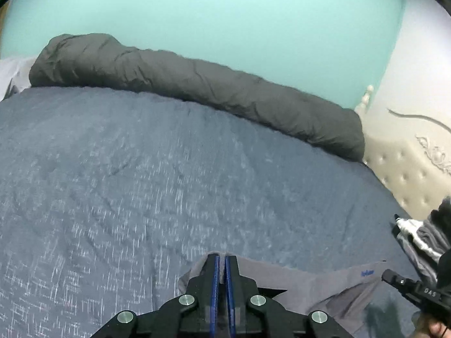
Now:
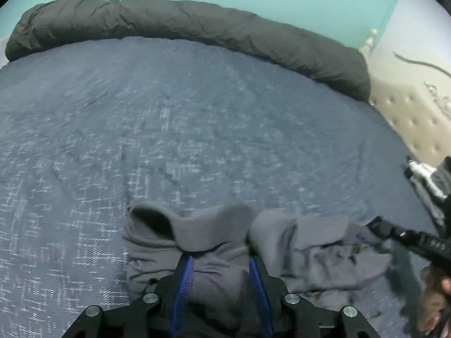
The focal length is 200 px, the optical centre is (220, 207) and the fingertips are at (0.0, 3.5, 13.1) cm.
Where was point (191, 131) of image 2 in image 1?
[201, 215]
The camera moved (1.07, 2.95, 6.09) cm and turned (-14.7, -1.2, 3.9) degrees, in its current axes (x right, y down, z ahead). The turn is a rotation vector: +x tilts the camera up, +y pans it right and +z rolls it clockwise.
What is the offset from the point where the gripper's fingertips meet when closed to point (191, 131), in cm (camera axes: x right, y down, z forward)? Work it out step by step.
Match in image 1: (201, 215)
Lens distortion: too large to triangulate
Depth ~ 22.3 cm
Right of the camera ~ -3.4 cm
Down from the camera ~ -9.0 cm
Offset = (right, down, depth) - fingertips = (-3.4, -9.0, 22.3) - (0.0, 3.5, 13.1) = (-3.4, -12.5, 9.2) cm
Between the fingers? no
